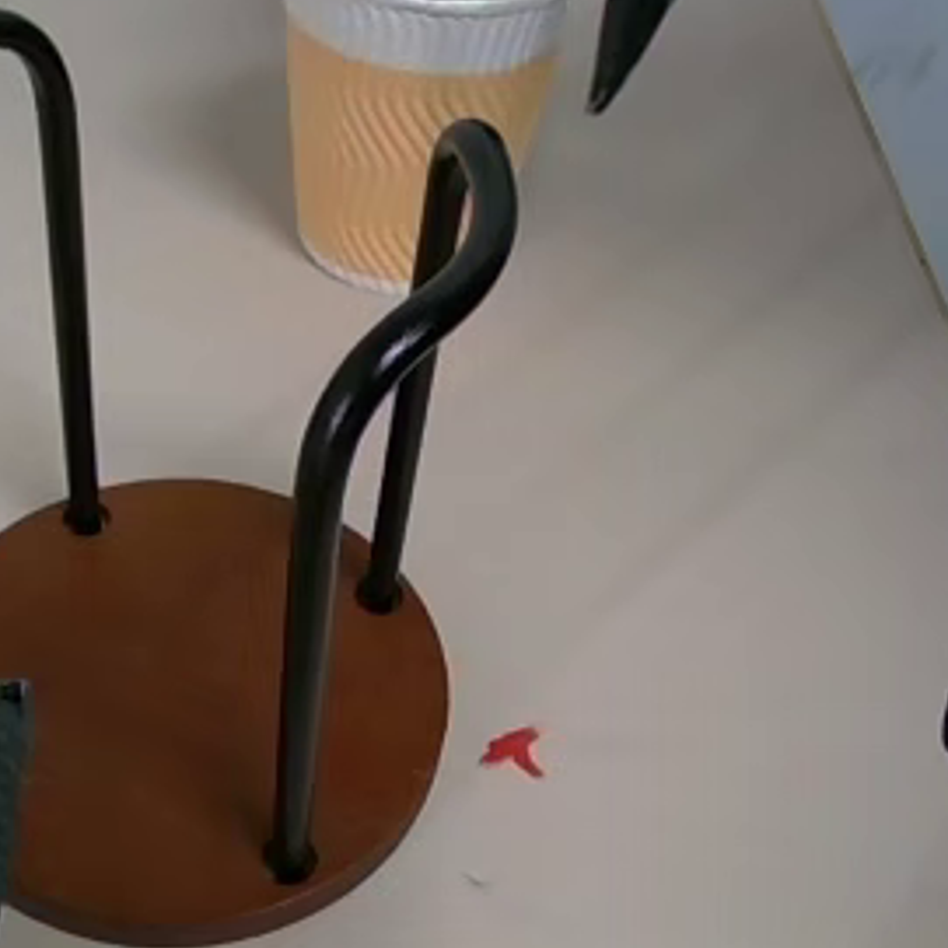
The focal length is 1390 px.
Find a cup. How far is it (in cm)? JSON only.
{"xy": [393, 64], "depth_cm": 29.8}
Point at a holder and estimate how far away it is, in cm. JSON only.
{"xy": [183, 634], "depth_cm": 27.7}
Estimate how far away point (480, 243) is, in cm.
16.5
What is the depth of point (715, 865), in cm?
26.2
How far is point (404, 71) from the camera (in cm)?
30.0
